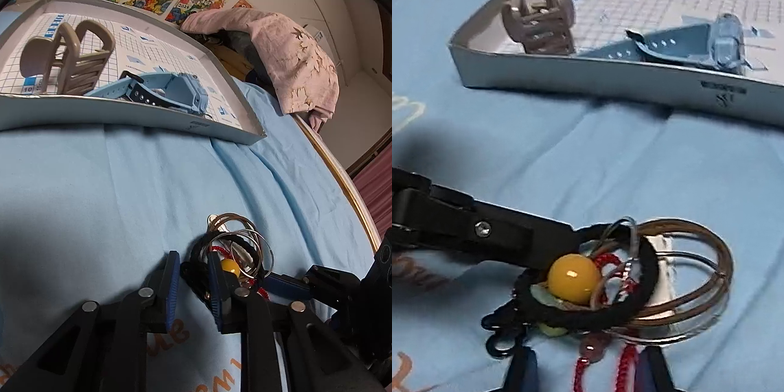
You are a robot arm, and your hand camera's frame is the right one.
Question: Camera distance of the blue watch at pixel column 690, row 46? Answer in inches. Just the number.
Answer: 8.9

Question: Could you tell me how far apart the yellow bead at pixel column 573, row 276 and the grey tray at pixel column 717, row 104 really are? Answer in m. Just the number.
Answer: 0.135

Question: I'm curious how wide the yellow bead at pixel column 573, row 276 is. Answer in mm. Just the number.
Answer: 17

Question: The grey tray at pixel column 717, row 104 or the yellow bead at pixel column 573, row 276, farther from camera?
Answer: grey tray

